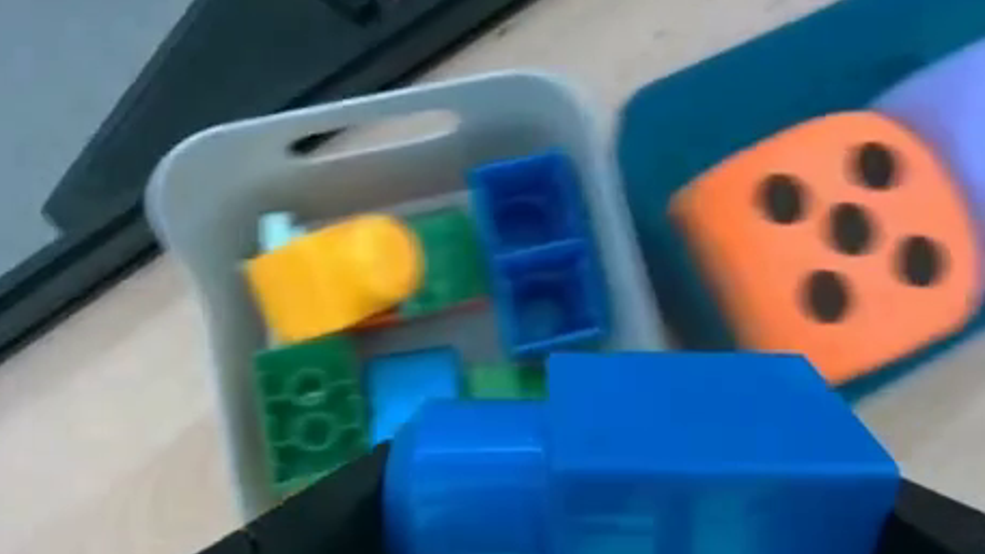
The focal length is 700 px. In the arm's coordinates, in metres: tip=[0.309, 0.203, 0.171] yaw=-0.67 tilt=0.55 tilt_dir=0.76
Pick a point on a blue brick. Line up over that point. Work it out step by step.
Blue brick: at (645, 516)
Going straight down, the gripper lands at: (585, 461)
Offset right in the image ≈ 0.001 m
Offset up in the image ≈ -0.007 m
Image right, in the arm's axes = (cos(yaw), sin(yaw)) = (cos(-0.67), sin(-0.67)) = (0.784, -0.621)
Image up, in the arm's axes = (-sin(yaw), cos(yaw)) = (0.621, 0.784)
Move = offset right × image right + offset up × image up = 0.001 × (0.784, -0.621) + (-0.007) × (0.621, 0.784) = (-0.004, -0.006) m
Goal = tip + move = (0.309, 0.203) + (-0.004, -0.006) = (0.305, 0.197) m
Length of the move = √((-0.004)² + (-0.006)²) = 0.007 m
Lined up to begin with (within 0.02 m)? 0.007 < 0.02, so yes
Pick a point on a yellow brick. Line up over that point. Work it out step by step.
Yellow brick: at (333, 270)
Going straight down, the gripper lands at: (585, 461)
Offset right in the image ≈ -0.061 m
Offset up in the image ≈ 0.060 m
Image right, in the arm's axes = (cos(yaw), sin(yaw)) = (cos(-0.67), sin(-0.67)) = (0.784, -0.621)
Image up, in the arm's axes = (-sin(yaw), cos(yaw)) = (0.621, 0.784)
Move = offset right × image right + offset up × image up = -0.061 × (0.784, -0.621) + 0.060 × (0.621, 0.784) = (-0.011, 0.085) m
Goal = tip + move = (0.309, 0.203) + (-0.011, 0.085) = (0.298, 0.288) m
Length of the move = √((-0.011)² + 0.085²) = 0.086 m
Lined up to begin with (within 0.02 m)? 0.086 ≥ 0.02, so no
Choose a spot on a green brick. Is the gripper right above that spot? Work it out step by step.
Green brick: at (311, 393)
Going straight down, the gripper lands at: (585, 461)
Offset right in the image ≈ -0.070 m
Offset up in the image ≈ 0.025 m
Image right, in the arm's axes = (cos(yaw), sin(yaw)) = (cos(-0.67), sin(-0.67)) = (0.784, -0.621)
Image up, in the arm's axes = (-sin(yaw), cos(yaw)) = (0.621, 0.784)
Move = offset right × image right + offset up × image up = -0.070 × (0.784, -0.621) + 0.025 × (0.621, 0.784) = (-0.039, 0.063) m
Goal = tip + move = (0.309, 0.203) + (-0.039, 0.063) = (0.270, 0.266) m
Length of the move = √((-0.039)² + 0.063²) = 0.074 m
Lined up (within 0.02 m)? 0.074 ≥ 0.02, so no
